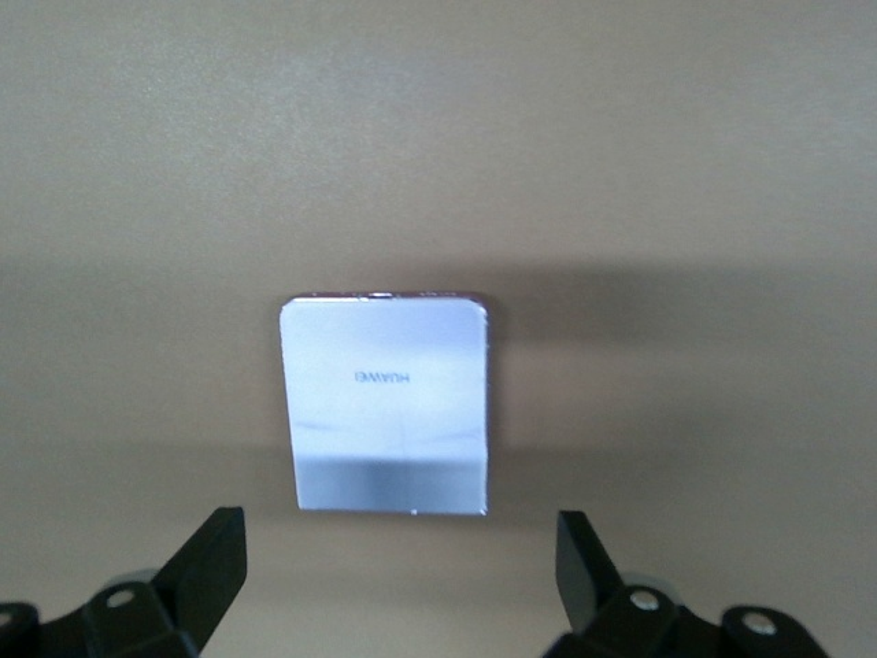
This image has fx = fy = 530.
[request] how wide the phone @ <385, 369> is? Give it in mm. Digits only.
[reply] 71
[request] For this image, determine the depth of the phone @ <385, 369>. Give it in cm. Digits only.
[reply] 18.6
